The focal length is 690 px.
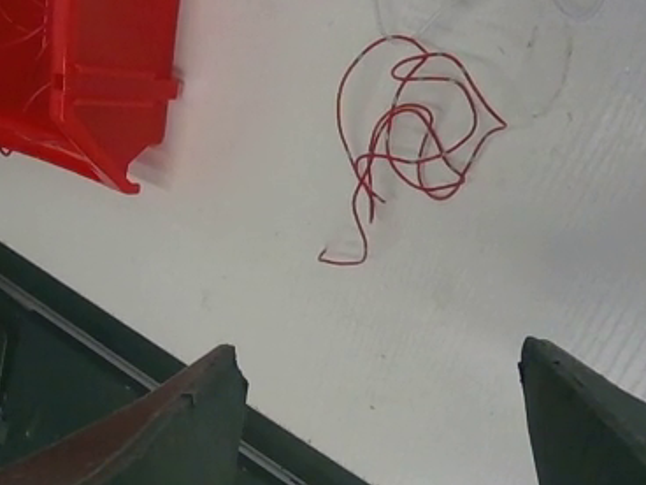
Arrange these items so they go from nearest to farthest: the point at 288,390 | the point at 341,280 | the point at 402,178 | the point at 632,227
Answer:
the point at 632,227 < the point at 402,178 < the point at 341,280 < the point at 288,390

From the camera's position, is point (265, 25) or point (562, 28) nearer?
point (562, 28)

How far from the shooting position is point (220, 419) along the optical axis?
128 millimetres

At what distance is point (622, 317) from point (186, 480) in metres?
0.226

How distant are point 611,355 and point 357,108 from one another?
0.162 meters

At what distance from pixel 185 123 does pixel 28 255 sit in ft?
0.543

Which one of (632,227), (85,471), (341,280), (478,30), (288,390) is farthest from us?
(288,390)

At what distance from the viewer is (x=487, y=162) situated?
0.983ft

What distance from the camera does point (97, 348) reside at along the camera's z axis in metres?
0.459

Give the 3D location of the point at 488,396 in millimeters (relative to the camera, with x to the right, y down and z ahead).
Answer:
(78, 72, 314)

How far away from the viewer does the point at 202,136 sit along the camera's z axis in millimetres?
380

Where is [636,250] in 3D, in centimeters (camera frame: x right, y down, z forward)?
(12.9, 0.3, 27.1)

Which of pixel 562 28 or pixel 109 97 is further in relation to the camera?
pixel 109 97

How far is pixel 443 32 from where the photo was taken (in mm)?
302

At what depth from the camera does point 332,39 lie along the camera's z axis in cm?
33.2

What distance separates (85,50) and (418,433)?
0.239 metres

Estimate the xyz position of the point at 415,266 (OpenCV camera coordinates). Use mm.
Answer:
(44, 11, 324)

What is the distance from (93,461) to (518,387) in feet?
0.827

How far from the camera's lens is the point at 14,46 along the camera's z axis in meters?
0.410

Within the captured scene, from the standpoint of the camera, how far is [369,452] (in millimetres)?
353

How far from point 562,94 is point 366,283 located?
0.422 feet

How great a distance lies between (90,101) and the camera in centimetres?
32.9

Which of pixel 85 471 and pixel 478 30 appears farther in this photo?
pixel 478 30
